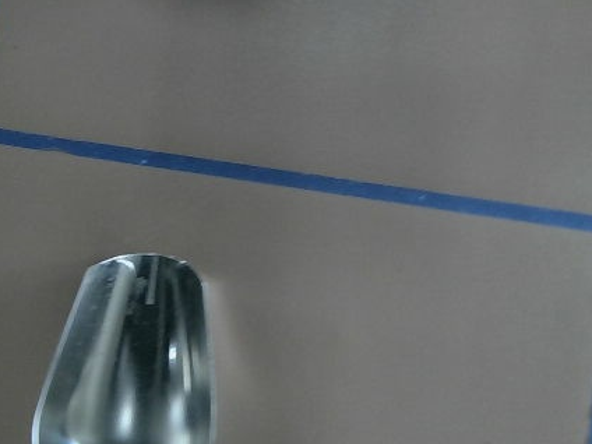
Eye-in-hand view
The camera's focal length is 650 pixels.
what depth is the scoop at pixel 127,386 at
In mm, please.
356 millimetres.
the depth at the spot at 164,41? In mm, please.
399 millimetres.
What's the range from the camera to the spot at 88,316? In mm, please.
364 millimetres.
